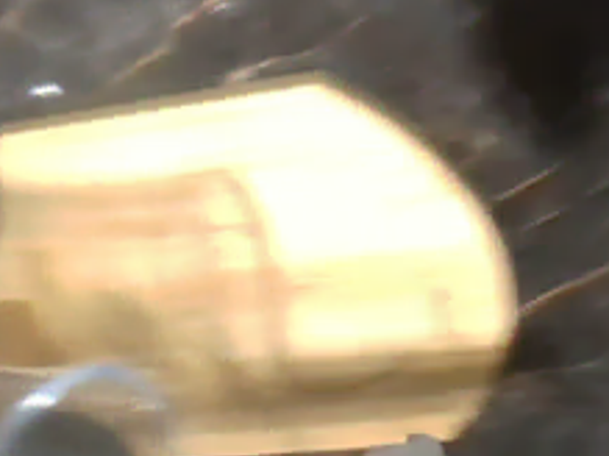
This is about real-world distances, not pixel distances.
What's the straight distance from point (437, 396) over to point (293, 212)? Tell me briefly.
The estimated distance from point (293, 212) to point (437, 396) is 8.7 cm.
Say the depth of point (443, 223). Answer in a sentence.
In this image, the depth of point (443, 223) is roughly 40.3 cm.
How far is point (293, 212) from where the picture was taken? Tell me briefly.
Looking through the camera, point (293, 212) is about 41.2 cm away.
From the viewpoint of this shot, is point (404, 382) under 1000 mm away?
Yep.
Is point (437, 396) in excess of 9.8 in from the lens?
Yep.
